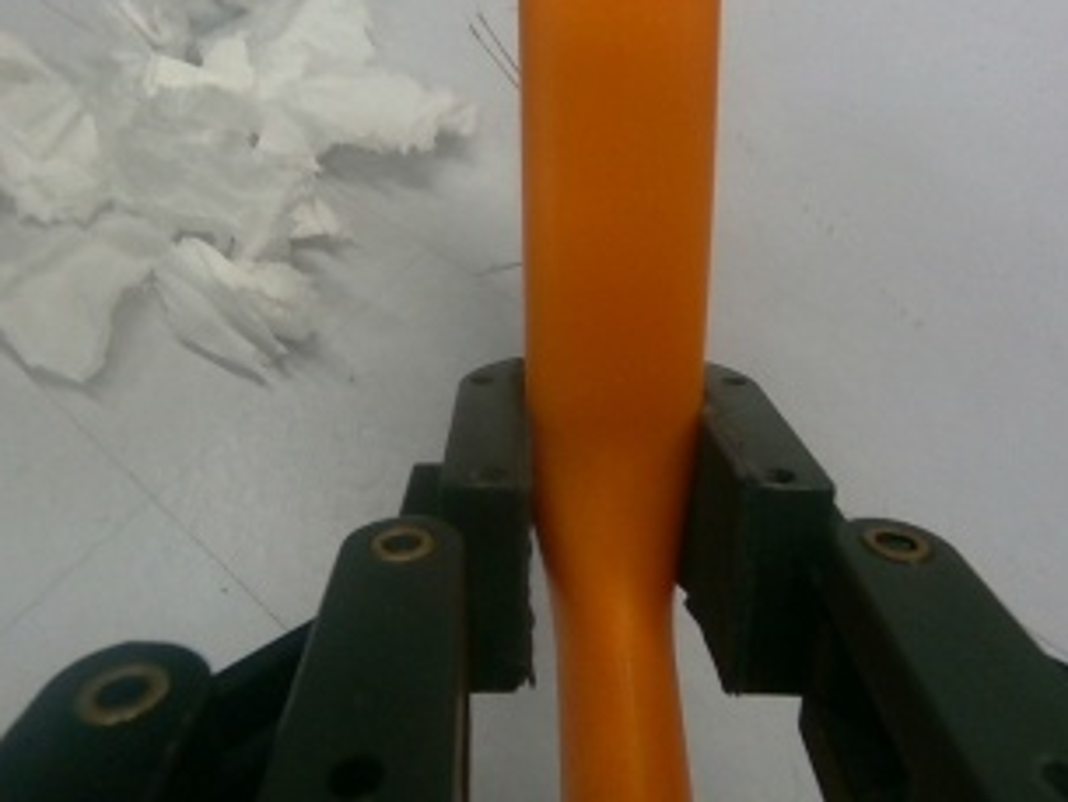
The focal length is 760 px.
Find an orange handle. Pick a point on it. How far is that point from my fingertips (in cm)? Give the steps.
Where the fingertips would meet: at (594, 439), depth ≈ 11.2 cm
Orange handle: at (614, 15), depth ≈ 7.9 cm
Forward = object depth - fingertip depth = 7.9 - 11.2 = -3.3 cm
Right of the fingertips ≈ 0.0 cm
Down from the fingertips ≈ -4.7 cm
Distance = √(forward² + right² + down²) = √((-3.3)² + 0.0² + (-4.7)²) = 5.7 cm
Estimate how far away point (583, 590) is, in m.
0.094
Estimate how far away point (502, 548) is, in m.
0.078
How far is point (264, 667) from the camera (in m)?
0.067
